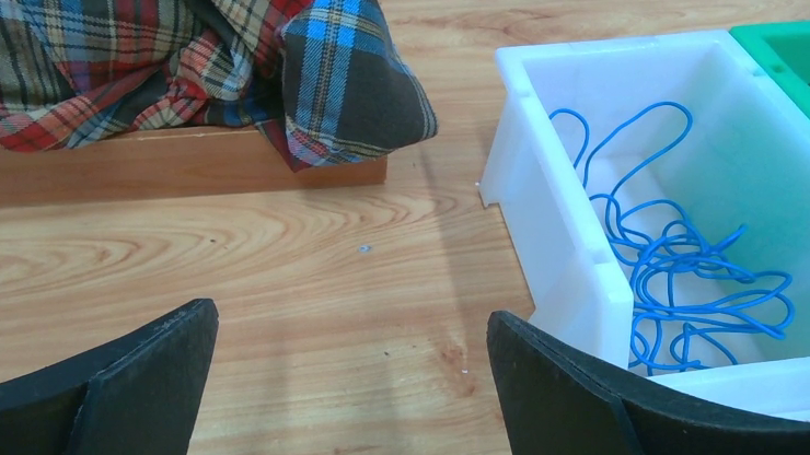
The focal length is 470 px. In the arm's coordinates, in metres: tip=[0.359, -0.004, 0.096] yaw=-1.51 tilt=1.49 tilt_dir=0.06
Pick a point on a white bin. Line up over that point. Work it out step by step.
White bin: at (733, 172)
Where the gripper would land: (361, 404)
Offset right in the picture ~ 0.181 m
Offset up in the picture ~ 0.098 m
Picture right, in the arm's axes = (cos(yaw), sin(yaw)) = (cos(-1.51), sin(-1.51)) = (0.061, -0.998)
Picture up, in the arm's axes = (-sin(yaw), cos(yaw)) = (0.998, 0.061)
Move = offset right * picture right + offset up * picture up = 0.181 * (0.061, -0.998) + 0.098 * (0.998, 0.061) = (0.109, -0.175) m
New position = tip + move = (0.359, -0.004) + (0.109, -0.175) = (0.468, -0.179) m
Distance to move = sqrt(0.109**2 + (-0.175)**2) = 0.206 m
Lined up before moving (within 0.02 m)? 0.206 >= 0.02, so no
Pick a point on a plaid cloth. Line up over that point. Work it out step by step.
Plaid cloth: at (25, 70)
Where the gripper would land: (361, 404)
Offset right in the picture ~ -0.144 m
Offset up in the picture ~ 0.111 m
Picture right, in the arm's axes = (cos(yaw), sin(yaw)) = (cos(-1.51), sin(-1.51)) = (0.061, -0.998)
Picture up, in the arm's axes = (-sin(yaw), cos(yaw)) = (0.998, 0.061)
Move = offset right * picture right + offset up * picture up = -0.144 * (0.061, -0.998) + 0.111 * (0.998, 0.061) = (0.102, 0.150) m
New position = tip + move = (0.359, -0.004) + (0.102, 0.150) = (0.461, 0.146) m
Distance to move = sqrt(0.102**2 + 0.150**2) = 0.181 m
Lined up before moving (within 0.02 m)? 0.181 >= 0.02, so no
